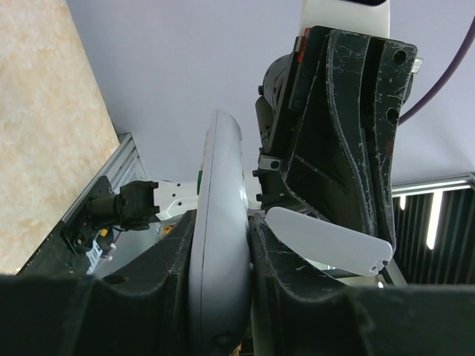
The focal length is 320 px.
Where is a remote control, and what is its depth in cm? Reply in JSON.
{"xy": [221, 163], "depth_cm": 14.0}
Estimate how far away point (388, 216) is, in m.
0.16
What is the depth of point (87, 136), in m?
0.67
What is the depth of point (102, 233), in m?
0.67
